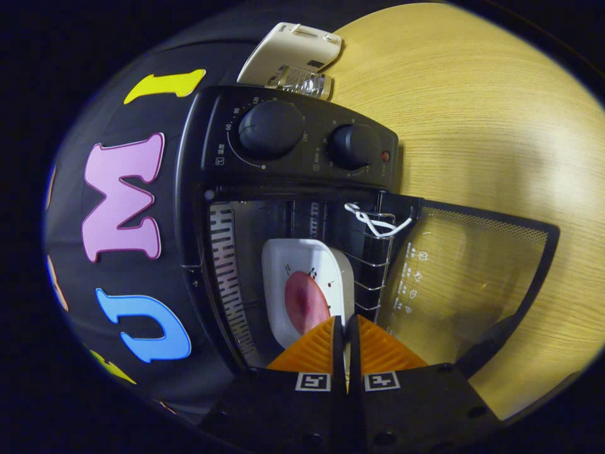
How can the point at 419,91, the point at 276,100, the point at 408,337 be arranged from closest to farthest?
the point at 276,100, the point at 419,91, the point at 408,337

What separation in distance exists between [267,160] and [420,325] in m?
0.236

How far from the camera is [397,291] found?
0.207 meters

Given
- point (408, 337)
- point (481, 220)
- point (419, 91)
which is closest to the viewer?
point (481, 220)

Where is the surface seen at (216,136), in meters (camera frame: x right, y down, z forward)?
(-0.047, -0.053, 0.092)

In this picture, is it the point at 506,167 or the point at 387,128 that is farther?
the point at 387,128

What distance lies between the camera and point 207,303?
0.367 ft

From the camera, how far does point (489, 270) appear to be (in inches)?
4.58

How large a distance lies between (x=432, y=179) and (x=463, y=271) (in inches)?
4.09

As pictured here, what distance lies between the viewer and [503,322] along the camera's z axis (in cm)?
9.6

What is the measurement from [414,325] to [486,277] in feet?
0.362

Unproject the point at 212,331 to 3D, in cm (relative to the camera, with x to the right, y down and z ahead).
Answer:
(-6.8, 8.0, 11.7)

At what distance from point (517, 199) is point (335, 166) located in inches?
5.81

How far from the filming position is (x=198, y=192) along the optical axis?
0.097 m

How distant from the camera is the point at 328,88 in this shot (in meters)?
0.269

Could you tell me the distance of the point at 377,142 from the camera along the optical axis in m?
0.132

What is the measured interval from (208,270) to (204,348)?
662mm

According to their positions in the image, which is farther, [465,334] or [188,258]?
[465,334]

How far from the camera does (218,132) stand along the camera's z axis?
0.091 meters

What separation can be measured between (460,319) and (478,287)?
46 millimetres

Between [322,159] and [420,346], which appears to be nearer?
[322,159]

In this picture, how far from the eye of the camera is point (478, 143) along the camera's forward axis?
0.114 m

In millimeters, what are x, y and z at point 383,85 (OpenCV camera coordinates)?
(88, -212, 190)
